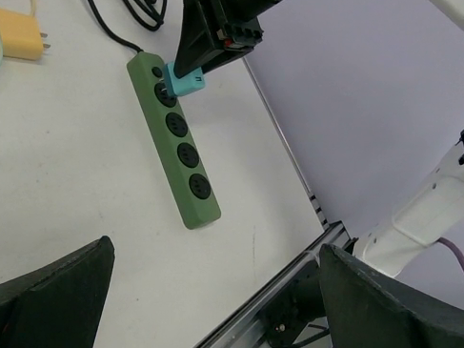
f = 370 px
Prompt: If this image were mirrored top-to-bottom, would the green power strip then be to the left or right of the yellow plug?
A) right
B) left
Response: A

Prompt: Scanning upward from the bottom edge of the image, which of the green power strip or the yellow plug do you hit first?
A) the yellow plug
B) the green power strip
Response: B

Prompt: Which of the green power strip or the yellow plug could be slid right, as the camera sees it, without getting any closer to the other?
A) the green power strip
B) the yellow plug
Response: A

Prompt: With scissors working down from the picture's top, which of the green power strip or the yellow plug do they reach first?
A) the green power strip
B) the yellow plug
Response: B

